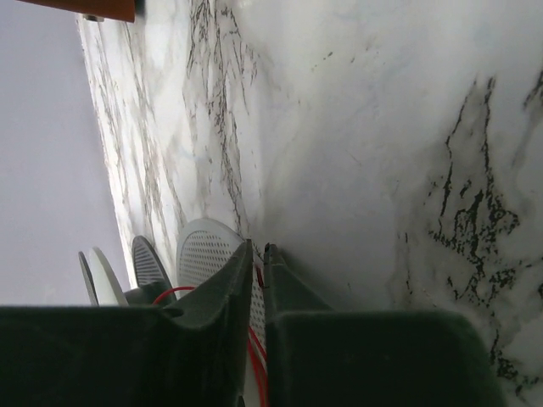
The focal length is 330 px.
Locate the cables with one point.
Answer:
(254,349)

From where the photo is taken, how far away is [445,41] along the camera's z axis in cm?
7.3

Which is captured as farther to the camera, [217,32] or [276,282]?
[217,32]

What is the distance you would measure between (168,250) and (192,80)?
17.5cm

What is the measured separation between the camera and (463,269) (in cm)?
8.2

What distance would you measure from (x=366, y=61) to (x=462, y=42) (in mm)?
26

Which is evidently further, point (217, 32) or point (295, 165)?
point (217, 32)

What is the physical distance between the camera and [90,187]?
19.59 inches

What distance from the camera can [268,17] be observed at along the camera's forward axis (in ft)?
0.39

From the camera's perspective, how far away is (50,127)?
0.45 meters

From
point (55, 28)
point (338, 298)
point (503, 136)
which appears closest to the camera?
point (503, 136)

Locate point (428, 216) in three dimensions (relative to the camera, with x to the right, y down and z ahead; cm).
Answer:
(4.0, 0.2, 8.6)

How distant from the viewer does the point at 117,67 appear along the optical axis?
0.30 m

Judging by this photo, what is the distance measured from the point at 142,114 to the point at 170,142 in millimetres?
60

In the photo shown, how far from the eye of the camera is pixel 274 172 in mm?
139

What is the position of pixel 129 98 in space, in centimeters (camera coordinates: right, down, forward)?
(-13.0, -9.8, 29.6)

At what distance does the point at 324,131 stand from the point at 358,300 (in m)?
0.06

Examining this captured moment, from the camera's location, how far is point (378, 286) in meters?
0.11
